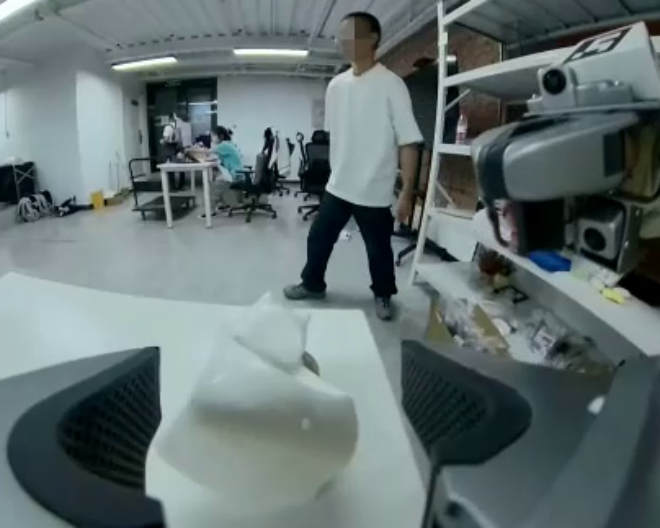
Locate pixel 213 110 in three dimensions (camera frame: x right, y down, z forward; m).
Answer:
(-2.579, -3.461, 4.519)

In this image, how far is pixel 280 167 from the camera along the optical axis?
127.51 inches

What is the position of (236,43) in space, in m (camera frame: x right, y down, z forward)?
(-1.498, -3.755, 3.029)

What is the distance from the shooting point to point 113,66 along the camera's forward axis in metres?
2.463

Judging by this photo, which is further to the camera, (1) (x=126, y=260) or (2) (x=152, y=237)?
(2) (x=152, y=237)

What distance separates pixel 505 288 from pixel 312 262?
1.296 meters

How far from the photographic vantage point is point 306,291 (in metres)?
1.758

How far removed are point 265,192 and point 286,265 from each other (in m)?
1.492

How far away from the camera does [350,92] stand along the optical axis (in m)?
1.027

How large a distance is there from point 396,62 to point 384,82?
10.418 feet

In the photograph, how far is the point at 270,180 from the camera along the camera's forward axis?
10.375 feet

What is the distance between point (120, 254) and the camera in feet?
6.362

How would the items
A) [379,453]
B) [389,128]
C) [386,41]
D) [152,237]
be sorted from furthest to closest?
1. [386,41]
2. [152,237]
3. [389,128]
4. [379,453]

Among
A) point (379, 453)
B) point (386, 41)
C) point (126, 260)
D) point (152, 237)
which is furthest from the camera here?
point (386, 41)

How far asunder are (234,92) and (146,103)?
2.193 metres

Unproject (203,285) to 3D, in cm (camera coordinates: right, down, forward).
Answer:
(-96.7, 18.3, 175.8)

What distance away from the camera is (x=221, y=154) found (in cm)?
266.3

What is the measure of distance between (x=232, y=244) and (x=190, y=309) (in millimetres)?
2345

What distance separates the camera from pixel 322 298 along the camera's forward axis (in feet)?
5.875

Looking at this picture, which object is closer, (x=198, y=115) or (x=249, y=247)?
(x=249, y=247)

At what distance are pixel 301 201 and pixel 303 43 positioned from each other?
114.44 inches

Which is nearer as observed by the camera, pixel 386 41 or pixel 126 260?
pixel 126 260

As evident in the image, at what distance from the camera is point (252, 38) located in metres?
3.057
